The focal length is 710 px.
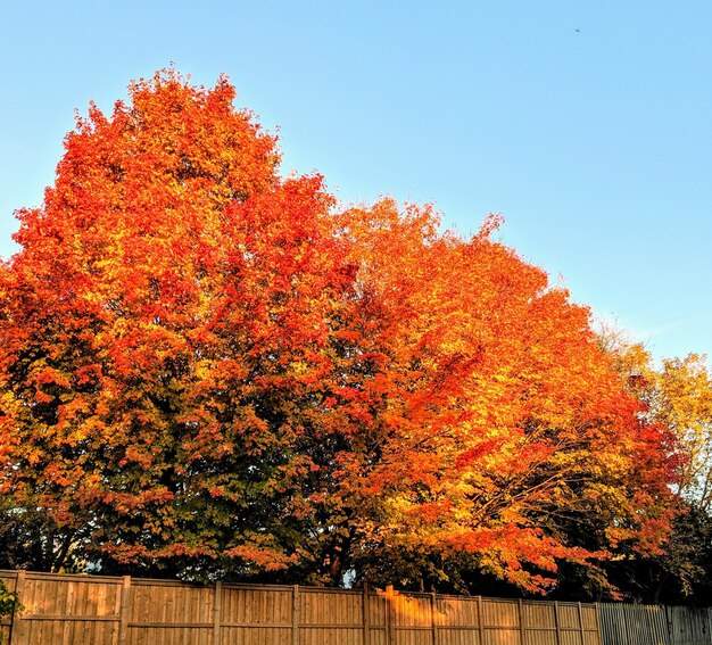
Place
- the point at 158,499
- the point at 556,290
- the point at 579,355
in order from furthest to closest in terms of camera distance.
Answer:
the point at 556,290
the point at 579,355
the point at 158,499

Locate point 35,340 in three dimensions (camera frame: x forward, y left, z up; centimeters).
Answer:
(1521, 685, -39)

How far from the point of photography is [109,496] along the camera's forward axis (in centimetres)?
1351

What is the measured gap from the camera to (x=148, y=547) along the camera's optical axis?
14.8 m

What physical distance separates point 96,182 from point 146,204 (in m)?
1.58

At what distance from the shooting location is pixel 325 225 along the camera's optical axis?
20047mm

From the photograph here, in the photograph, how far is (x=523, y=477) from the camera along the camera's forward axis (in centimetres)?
2083

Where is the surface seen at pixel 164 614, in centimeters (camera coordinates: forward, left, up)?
(1293, 349, -532)

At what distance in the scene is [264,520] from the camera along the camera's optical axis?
15.4 meters

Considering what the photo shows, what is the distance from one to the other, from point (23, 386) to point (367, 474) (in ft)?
26.0

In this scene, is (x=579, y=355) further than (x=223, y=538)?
Yes

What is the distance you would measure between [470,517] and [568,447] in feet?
23.1

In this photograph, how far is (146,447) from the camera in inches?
569

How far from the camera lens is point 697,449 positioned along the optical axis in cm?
3020

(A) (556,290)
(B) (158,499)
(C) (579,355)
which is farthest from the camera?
(A) (556,290)

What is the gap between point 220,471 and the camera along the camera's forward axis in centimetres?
1497

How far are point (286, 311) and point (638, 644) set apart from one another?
21.1 meters

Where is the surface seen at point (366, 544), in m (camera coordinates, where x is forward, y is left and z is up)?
(17.64, -0.27, -5.51)

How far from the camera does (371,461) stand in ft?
57.4

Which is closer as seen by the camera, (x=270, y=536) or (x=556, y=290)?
(x=270, y=536)

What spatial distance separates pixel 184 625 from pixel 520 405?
430 inches

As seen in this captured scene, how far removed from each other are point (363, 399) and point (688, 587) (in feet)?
62.5
